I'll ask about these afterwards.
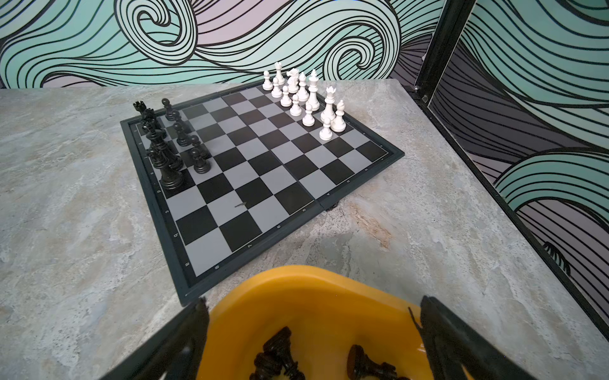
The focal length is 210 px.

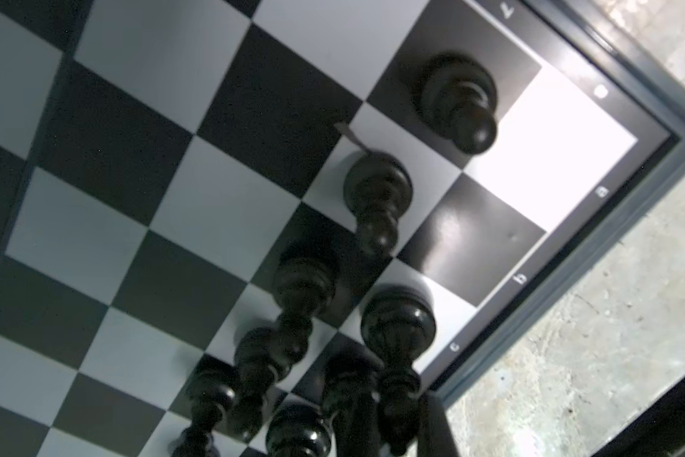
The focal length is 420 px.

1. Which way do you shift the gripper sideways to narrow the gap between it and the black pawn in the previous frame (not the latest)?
Left.
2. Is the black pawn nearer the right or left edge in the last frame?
Right.
